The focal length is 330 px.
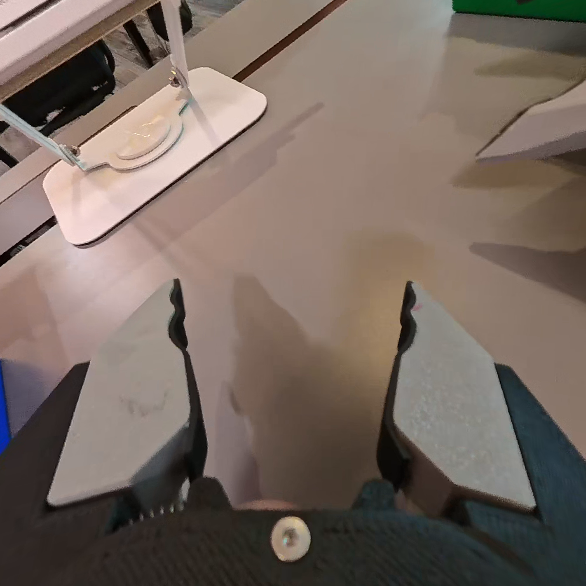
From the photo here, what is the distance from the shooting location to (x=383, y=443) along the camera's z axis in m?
0.07

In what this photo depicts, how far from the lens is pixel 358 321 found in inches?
7.16

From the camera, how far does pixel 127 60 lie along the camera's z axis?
2.79m

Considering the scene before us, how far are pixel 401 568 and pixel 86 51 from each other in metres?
1.98

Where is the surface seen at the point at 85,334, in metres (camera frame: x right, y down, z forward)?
(-0.148, 0.031, 0.237)

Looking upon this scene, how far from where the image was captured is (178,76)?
1.135 ft

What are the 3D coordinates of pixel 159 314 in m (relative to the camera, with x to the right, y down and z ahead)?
(-0.042, 0.007, 0.105)

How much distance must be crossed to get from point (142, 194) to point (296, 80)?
0.18 m

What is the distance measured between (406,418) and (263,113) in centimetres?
31.7

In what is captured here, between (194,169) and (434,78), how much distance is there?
0.21 meters

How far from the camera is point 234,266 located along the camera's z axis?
23.0 cm

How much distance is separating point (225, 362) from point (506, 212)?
183 millimetres

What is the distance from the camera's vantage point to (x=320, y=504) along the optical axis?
14.1cm

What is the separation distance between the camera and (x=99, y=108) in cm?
43.9

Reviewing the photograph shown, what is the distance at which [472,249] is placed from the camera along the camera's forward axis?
18.4 cm

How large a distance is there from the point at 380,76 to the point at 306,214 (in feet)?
0.52

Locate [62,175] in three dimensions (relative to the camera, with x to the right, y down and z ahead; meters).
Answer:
(-0.248, -0.125, 0.364)

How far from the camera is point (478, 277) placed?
175 millimetres
